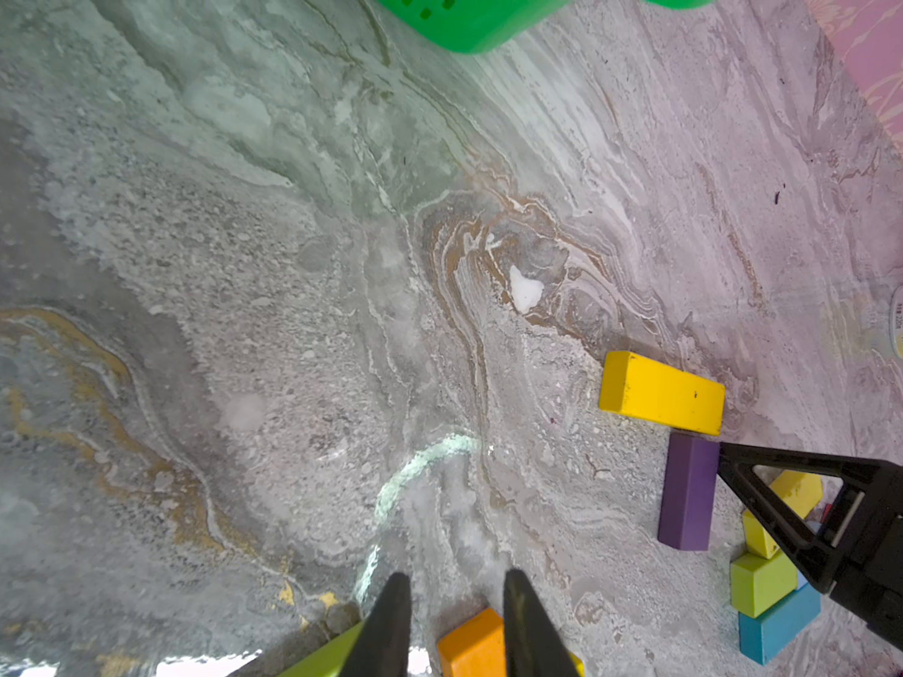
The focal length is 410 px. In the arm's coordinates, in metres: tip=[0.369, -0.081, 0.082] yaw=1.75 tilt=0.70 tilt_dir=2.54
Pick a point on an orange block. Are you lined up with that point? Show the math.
Orange block: pixel (472, 656)
Where the gripper would land if lowered vertically: (365, 503)
Error right in the picture ≈ 0.038 m
Error up in the picture ≈ -0.059 m
Picture right, in the arm's axes = (cos(yaw), sin(yaw)) = (cos(1.75), sin(1.75)) = (-0.178, 0.984)
Picture up, in the arm's axes = (-sin(yaw), cos(yaw)) = (-0.984, -0.178)
Move = error right × picture right + error up × picture up = 0.038 × (-0.178, 0.984) + (-0.059) × (-0.984, -0.178) = (0.051, 0.048) m
Goal = tip + move = (0.369, -0.081) + (0.051, 0.048) = (0.420, -0.033) m
Distance to move = √(0.051² + 0.048²) = 0.070 m
Lined up (within 0.02 m)? 0.070 ≥ 0.02, so no
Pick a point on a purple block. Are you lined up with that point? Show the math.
Purple block: pixel (691, 461)
Where the gripper would land if lowered vertically: (365, 503)
Error right in the picture ≈ 0.184 m
Error up in the picture ≈ -0.005 m (as if seen from straight overhead; perspective puts the point's pixel above the landing spot)
Picture right, in the arm's axes = (cos(yaw), sin(yaw)) = (cos(1.75), sin(1.75)) = (-0.178, 0.984)
Picture up, in the arm's axes = (-sin(yaw), cos(yaw)) = (-0.984, -0.178)
Move = error right × picture right + error up × picture up = 0.184 × (-0.178, 0.984) + (-0.005) × (-0.984, -0.178) = (-0.028, 0.182) m
Goal = tip + move = (0.369, -0.081) + (-0.028, 0.182) = (0.341, 0.101) m
Distance to move = √((-0.028)² + 0.182²) = 0.184 m
Lined up (within 0.02 m)? 0.184 ≥ 0.02, so no
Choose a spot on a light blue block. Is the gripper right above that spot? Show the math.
Light blue block: pixel (768, 631)
Where the gripper would land if lowered vertically: (365, 503)
Error right in the picture ≈ 0.274 m
Error up in the picture ≈ -0.123 m
Picture right, in the arm's axes = (cos(yaw), sin(yaw)) = (cos(1.75), sin(1.75)) = (-0.178, 0.984)
Picture up, in the arm's axes = (-sin(yaw), cos(yaw)) = (-0.984, -0.178)
Move = error right × picture right + error up × picture up = 0.274 × (-0.178, 0.984) + (-0.123) × (-0.984, -0.178) = (0.072, 0.292) m
Goal = tip + move = (0.369, -0.081) + (0.072, 0.292) = (0.441, 0.211) m
Distance to move = √(0.072² + 0.292²) = 0.301 m
Lined up (within 0.02 m)? 0.301 ≥ 0.02, so no
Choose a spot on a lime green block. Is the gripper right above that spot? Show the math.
Lime green block: pixel (764, 580)
Where the gripper would land if lowered vertically: (365, 503)
Error right in the picture ≈ 0.266 m
Error up in the picture ≈ -0.089 m
Picture right, in the arm's axes = (cos(yaw), sin(yaw)) = (cos(1.75), sin(1.75)) = (-0.178, 0.984)
Picture up, in the arm's axes = (-sin(yaw), cos(yaw)) = (-0.984, -0.178)
Move = error right × picture right + error up × picture up = 0.266 × (-0.178, 0.984) + (-0.089) × (-0.984, -0.178) = (0.040, 0.278) m
Goal = tip + move = (0.369, -0.081) + (0.040, 0.278) = (0.409, 0.197) m
Distance to move = √(0.040² + 0.278²) = 0.281 m
Lined up (within 0.02 m)? 0.281 ≥ 0.02, so no
